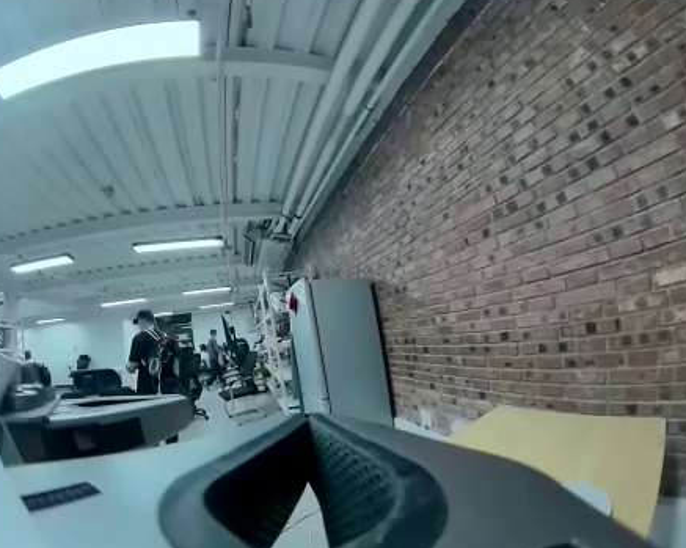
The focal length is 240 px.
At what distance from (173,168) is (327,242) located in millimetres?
1833

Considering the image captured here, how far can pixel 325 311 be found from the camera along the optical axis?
5.368 ft

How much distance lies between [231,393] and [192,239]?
210.4 centimetres

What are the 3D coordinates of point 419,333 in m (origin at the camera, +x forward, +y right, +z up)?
(1.472, 0.497, -0.373)

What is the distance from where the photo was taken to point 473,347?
3.682 feet

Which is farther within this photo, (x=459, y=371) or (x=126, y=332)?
(x=126, y=332)

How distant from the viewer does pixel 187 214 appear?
2.56 metres

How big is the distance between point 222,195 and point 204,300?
7.066ft

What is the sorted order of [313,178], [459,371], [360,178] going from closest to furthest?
[459,371]
[360,178]
[313,178]

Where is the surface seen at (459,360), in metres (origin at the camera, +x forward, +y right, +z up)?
(1.201, 0.643, -0.456)

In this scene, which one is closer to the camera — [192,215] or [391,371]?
[391,371]

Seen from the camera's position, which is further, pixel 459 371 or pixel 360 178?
pixel 360 178

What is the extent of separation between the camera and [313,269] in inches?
125.32

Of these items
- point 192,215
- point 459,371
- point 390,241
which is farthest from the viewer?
point 192,215

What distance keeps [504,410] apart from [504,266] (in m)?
0.59

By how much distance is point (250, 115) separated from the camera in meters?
1.70

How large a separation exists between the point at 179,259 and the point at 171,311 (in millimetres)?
929

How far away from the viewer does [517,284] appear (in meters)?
0.92

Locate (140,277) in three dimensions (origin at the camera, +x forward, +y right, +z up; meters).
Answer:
(3.179, -3.433, 0.013)

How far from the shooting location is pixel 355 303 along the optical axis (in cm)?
176.0

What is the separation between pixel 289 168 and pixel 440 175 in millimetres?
1846

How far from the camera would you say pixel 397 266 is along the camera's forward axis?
1644mm

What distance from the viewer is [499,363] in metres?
0.98
